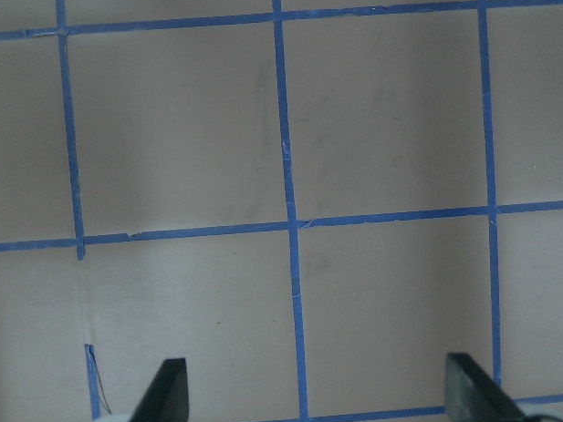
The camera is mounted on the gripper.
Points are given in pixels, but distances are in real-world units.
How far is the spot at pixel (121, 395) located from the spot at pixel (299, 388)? 21.0 centimetres
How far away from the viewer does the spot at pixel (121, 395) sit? 49.6 centimetres
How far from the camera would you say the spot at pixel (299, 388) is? 50.7 centimetres
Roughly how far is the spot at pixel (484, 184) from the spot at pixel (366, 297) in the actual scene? 19.3 centimetres
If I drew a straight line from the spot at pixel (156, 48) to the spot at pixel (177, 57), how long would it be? 2.5 centimetres
